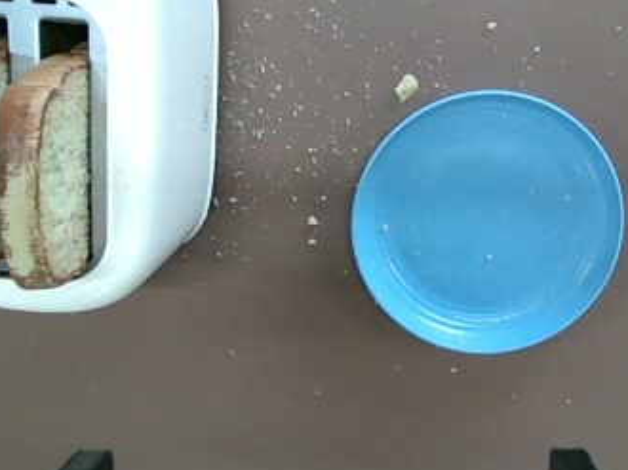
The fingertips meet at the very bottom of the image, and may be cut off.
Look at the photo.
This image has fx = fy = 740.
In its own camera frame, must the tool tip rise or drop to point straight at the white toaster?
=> For the fingers to point right at the white toaster, the wrist-cam view says move up.
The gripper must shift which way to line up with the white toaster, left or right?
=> To bring the tool in line with the white toaster, nudge it left.
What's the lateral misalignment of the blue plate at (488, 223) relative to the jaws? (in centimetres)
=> The left/right gap between the gripper fingers and the blue plate measures 9.0 cm to the right.
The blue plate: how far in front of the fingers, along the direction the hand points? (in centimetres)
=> Counting only the direction the gripper points, the blue plate is ahead of the jaw tips by 39.3 cm.
